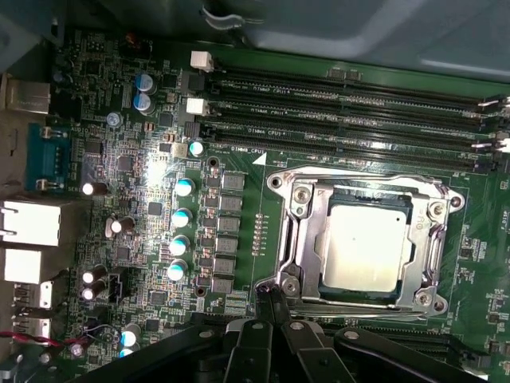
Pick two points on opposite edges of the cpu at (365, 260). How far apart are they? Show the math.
Actual size ≈ 4.3 cm
Edges: (363, 290), (370, 207)
Size in the image = √((370 − 363)² + (290 − 207)²) = 83 px
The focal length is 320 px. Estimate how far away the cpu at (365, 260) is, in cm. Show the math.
Depth = focal length × actual size ÷ size in the image = 320 × 4.3 ÷ 83 = 16.6 cm
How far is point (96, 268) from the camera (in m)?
0.156
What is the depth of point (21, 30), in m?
0.099
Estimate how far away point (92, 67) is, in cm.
15.3
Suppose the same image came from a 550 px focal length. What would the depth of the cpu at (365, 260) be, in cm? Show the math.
Depth = focal length × actual size ÷ size in the image = 550 × 4.3 ÷ 83 = 28.5 cm
